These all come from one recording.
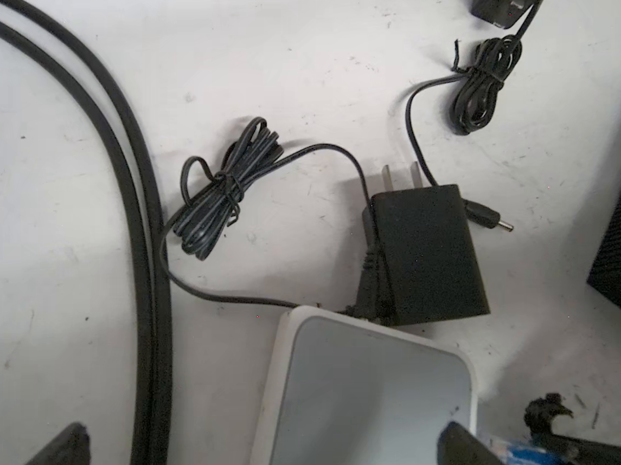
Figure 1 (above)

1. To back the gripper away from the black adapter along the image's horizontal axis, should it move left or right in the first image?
left
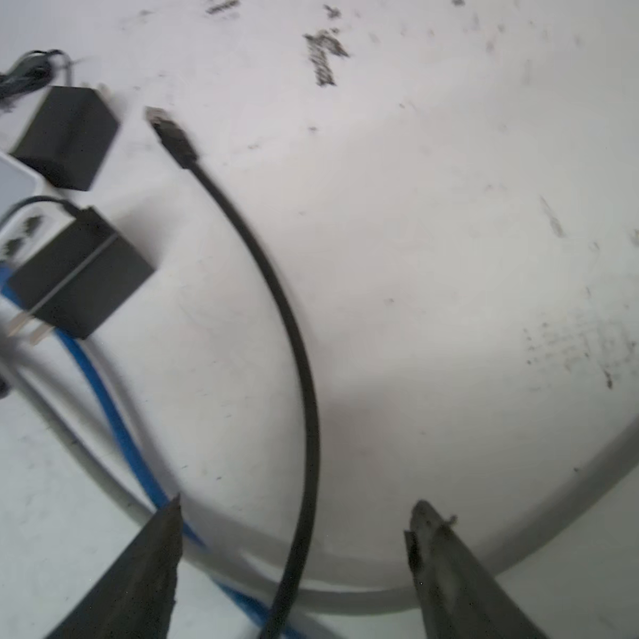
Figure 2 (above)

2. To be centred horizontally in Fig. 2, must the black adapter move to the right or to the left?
right
